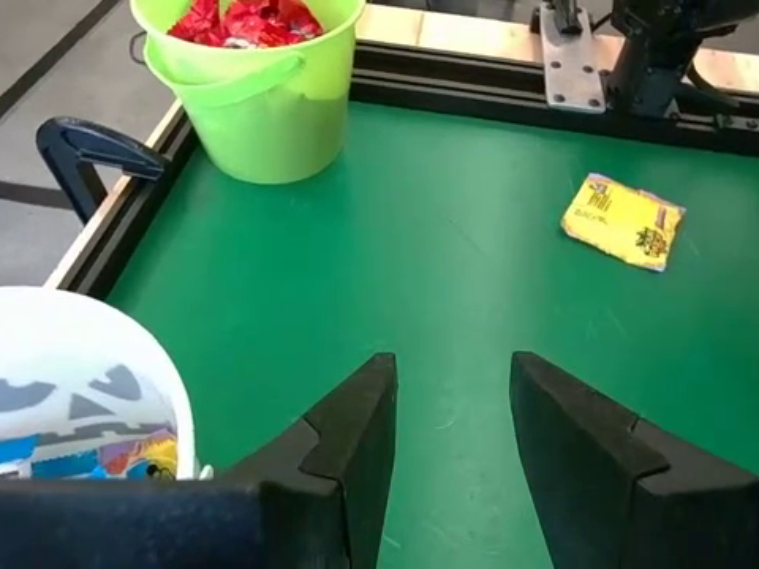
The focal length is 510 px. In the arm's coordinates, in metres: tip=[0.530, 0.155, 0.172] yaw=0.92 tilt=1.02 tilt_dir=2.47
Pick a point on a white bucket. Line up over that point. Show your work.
White bucket: pixel (40, 372)
Spot straight below the gripper: (426, 553)
Error right in the image: about -0.164 m
Error up in the image: about 0.052 m
Image right, in the arm's axes = (cos(yaw), sin(yaw)) = (cos(0.92), sin(0.92)) = (0.606, 0.796)
Image up, in the arm's axes = (-sin(yaw), cos(yaw)) = (-0.796, 0.606)
Move = error right * image right + error up * image up = -0.164 * (0.606, 0.796) + 0.052 * (-0.796, 0.606) = (-0.141, -0.099) m
Goal = tip + move = (0.530, 0.155) + (-0.141, -0.099) = (0.389, 0.056) m
Length of the move = sqrt((-0.141)^2 + (-0.099)^2) = 0.172 m
Lined up to begin with (within 0.02 m)? 0.172 >= 0.02, so no
